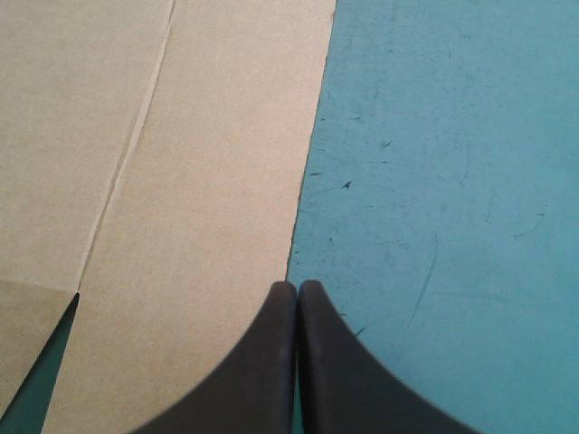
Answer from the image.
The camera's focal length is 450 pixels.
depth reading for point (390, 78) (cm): 27
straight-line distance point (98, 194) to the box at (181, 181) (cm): 5
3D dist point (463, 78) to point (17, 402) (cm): 29
